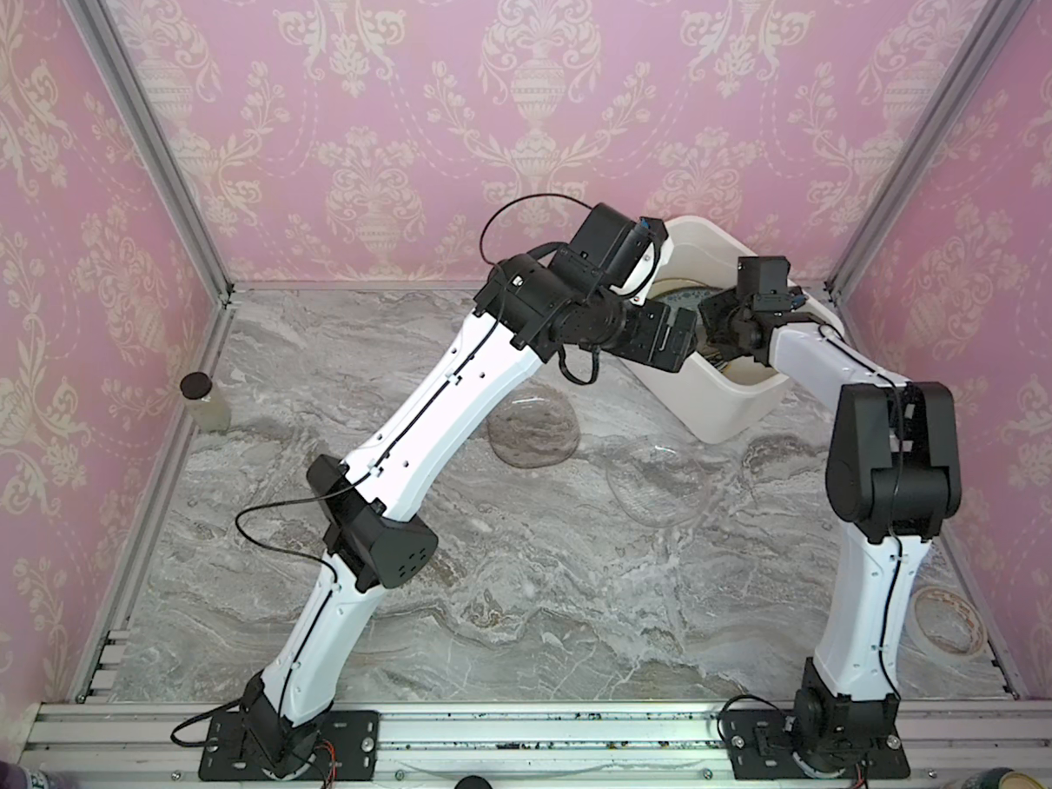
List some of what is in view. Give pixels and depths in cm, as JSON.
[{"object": "glass jar with black lid", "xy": [212, 412], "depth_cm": 98.0}]
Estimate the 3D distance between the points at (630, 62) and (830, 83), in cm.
30.3
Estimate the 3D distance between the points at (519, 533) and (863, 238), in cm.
81.3
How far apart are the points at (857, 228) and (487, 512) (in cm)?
83.6
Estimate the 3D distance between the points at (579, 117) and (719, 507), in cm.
62.4
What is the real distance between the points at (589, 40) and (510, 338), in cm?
59.2
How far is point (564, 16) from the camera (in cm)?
88.6
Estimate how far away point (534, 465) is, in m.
0.998
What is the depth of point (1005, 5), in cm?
83.8
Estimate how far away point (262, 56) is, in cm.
93.5
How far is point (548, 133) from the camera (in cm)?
102.4
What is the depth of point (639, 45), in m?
0.913
